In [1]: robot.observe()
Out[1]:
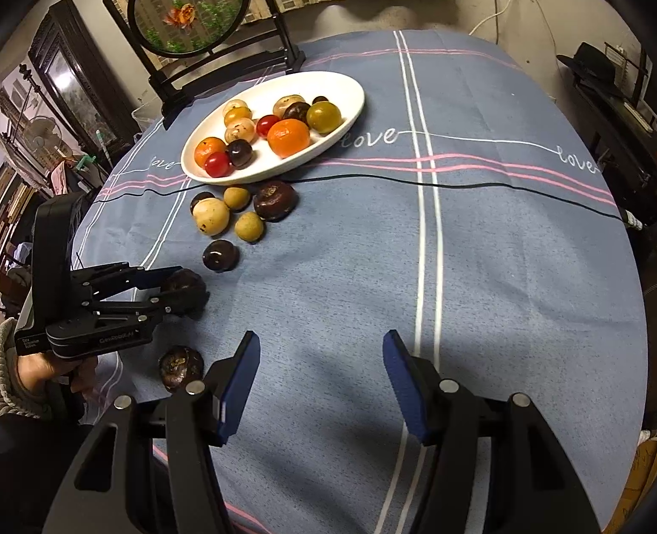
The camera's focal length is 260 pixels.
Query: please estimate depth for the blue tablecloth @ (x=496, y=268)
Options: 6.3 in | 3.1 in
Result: 6.3 in
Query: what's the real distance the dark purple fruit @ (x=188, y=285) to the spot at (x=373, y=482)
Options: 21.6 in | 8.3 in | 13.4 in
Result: 8.3 in
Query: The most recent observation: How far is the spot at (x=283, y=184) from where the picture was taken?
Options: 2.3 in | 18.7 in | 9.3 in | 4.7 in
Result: 9.3 in
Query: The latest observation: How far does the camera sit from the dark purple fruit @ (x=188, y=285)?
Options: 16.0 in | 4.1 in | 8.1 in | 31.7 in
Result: 8.1 in
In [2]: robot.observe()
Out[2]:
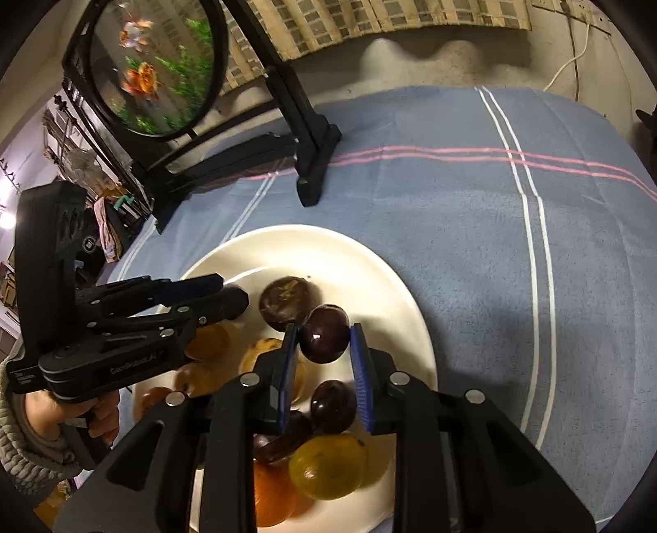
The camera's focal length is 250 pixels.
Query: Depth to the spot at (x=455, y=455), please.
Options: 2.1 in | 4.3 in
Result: 2.1 in
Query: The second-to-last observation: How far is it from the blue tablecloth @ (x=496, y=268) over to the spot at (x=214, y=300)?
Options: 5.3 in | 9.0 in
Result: 9.0 in
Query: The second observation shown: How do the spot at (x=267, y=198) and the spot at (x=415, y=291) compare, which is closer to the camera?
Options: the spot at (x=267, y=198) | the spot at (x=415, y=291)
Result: the spot at (x=415, y=291)
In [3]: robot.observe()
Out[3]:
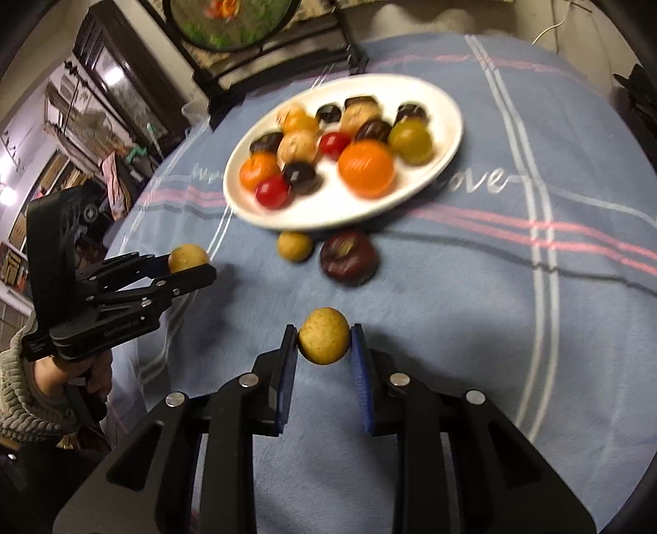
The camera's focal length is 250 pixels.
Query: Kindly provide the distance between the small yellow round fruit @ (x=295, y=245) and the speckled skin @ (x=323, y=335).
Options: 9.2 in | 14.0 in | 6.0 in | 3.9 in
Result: 3.9 in
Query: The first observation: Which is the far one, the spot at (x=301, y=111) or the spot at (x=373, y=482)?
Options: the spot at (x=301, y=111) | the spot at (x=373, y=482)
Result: the spot at (x=301, y=111)
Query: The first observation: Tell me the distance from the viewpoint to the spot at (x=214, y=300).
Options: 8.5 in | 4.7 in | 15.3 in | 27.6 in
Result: 8.5 in
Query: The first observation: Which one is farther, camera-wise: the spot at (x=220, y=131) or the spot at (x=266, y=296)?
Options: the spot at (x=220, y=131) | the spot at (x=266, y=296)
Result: the spot at (x=220, y=131)
